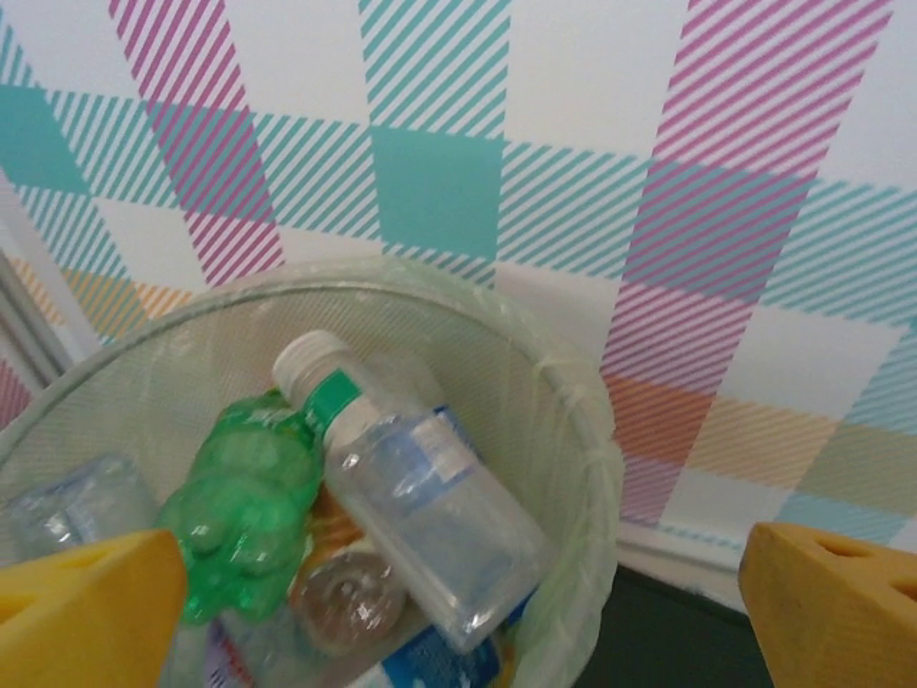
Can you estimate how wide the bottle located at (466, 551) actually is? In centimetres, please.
5.8 centimetres
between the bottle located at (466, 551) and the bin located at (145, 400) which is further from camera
The bin is farther.
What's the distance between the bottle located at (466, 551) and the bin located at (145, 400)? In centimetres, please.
approx 19.6 centimetres
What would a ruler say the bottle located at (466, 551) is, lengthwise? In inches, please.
My estimate is 6.3 inches.
